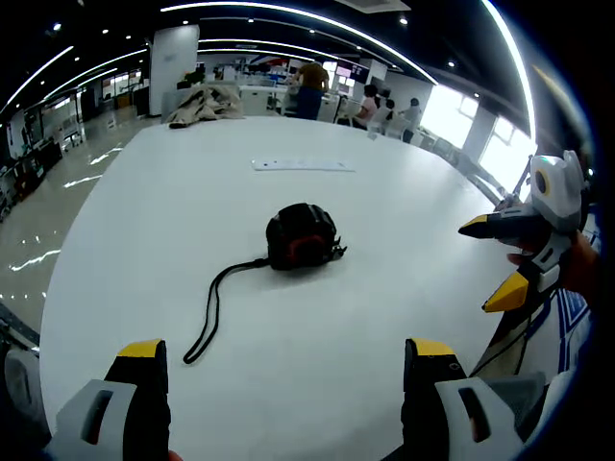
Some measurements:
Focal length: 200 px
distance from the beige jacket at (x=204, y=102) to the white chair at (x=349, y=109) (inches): 123.2
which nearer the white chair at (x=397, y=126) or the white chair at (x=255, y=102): white chair at (x=255, y=102)
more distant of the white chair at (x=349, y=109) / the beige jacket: white chair
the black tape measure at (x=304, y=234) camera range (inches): 9.1
